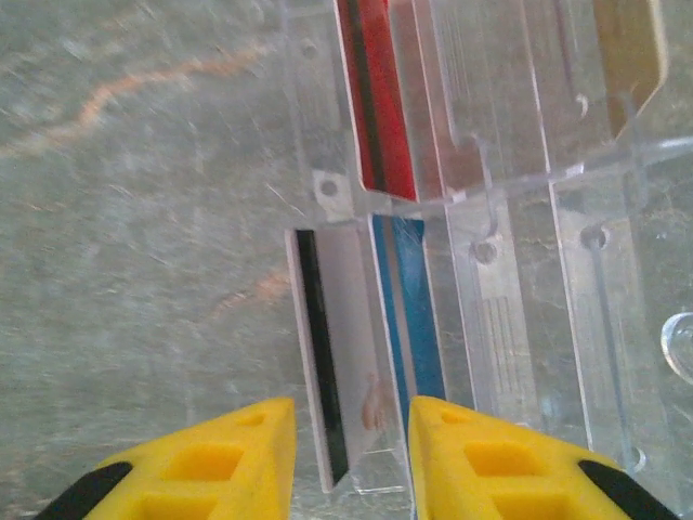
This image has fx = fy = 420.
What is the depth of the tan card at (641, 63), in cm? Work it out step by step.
True span ≈ 2.7 cm
Edges: (603, 68), (666, 60)
Span in pixels = sqrt((666 - 603)^2 + (68 - 60)^2) = 64 px
Distance = focal length * true span / span in pixels = 420 * 2.7 / 64 = 17.7 cm
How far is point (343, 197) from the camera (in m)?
0.19
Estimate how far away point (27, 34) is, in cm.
18.8
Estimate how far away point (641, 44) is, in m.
0.18
